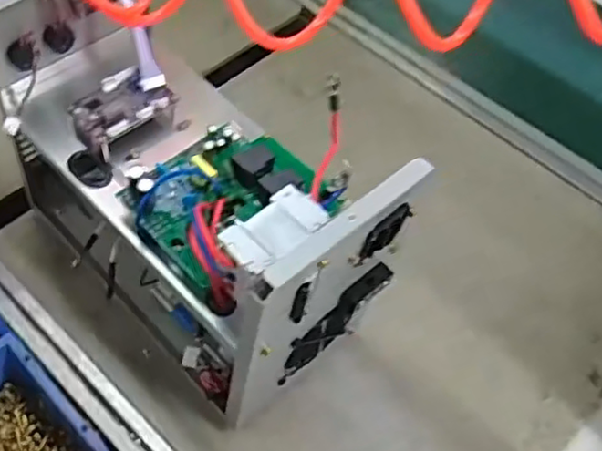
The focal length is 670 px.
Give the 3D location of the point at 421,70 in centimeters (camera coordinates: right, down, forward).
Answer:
(16.3, -21.3, 99.9)

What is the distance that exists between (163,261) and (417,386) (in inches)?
12.03

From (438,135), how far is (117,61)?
429 mm

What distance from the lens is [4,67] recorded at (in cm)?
59.9

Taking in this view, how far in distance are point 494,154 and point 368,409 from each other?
39.5cm

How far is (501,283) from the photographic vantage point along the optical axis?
839mm

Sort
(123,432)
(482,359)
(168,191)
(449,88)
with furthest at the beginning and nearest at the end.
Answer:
(449,88), (482,359), (123,432), (168,191)

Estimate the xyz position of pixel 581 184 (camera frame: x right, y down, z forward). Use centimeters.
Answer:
(34.6, -4.8, 91.4)

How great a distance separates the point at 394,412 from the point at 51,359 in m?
0.361

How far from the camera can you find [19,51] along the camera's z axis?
1.957 ft

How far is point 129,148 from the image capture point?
0.617 meters

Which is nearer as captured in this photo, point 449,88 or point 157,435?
point 157,435

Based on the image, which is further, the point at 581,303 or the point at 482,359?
the point at 581,303

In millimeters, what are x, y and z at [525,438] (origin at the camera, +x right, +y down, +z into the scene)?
(224, 217, 700)

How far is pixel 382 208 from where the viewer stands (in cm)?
49.5

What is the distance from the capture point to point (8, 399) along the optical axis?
591 millimetres

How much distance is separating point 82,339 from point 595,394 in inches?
21.44

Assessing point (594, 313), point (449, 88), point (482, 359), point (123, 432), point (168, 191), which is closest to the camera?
point (168, 191)

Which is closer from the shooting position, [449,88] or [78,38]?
[78,38]

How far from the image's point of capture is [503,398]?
28.24 inches

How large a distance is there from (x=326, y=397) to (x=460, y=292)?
0.736 feet

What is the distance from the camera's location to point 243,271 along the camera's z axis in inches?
18.72

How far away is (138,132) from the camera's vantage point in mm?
628
